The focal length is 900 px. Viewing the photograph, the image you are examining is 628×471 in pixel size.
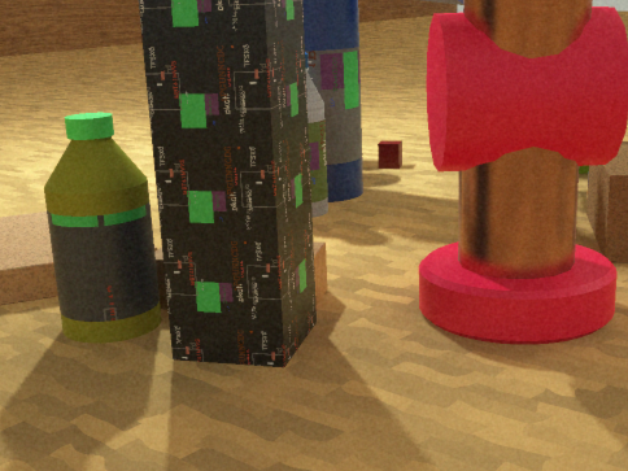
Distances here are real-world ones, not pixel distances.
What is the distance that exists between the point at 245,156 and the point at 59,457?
18.8 centimetres

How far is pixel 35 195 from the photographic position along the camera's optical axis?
1.036m

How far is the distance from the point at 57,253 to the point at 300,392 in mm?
192

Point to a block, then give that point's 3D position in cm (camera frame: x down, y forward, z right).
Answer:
(389, 153), at (-9.9, 109.1, 9.2)

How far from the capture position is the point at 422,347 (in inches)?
21.92

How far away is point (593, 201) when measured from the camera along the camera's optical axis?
31.11 inches

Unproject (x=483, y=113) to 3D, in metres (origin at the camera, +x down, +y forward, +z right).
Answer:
(-0.071, 0.528, 0.099)

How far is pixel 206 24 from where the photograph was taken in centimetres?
48.9

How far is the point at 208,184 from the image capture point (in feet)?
1.689

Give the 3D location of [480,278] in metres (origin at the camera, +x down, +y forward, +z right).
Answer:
(0.027, 0.572, 0.106)

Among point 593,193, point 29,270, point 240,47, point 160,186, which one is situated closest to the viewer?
point 240,47

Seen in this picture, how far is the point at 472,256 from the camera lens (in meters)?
0.582

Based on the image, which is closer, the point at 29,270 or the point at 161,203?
the point at 161,203

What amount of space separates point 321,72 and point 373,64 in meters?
1.642

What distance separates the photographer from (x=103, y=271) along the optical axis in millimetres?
573

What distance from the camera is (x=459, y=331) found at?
56.6 centimetres

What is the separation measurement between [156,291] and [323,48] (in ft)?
1.262

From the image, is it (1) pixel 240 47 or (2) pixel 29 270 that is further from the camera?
(2) pixel 29 270

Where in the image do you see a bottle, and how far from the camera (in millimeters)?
(101, 236), 567 millimeters
